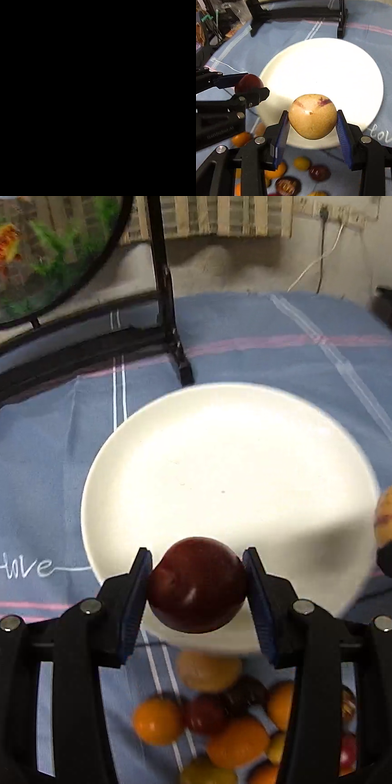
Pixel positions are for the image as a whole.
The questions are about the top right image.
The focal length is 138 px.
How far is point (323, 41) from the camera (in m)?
0.328
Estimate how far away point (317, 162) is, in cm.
19.9
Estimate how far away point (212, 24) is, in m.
1.436
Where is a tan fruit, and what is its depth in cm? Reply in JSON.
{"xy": [312, 116], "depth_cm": 9.8}
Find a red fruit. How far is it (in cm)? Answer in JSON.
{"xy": [249, 84], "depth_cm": 15.7}
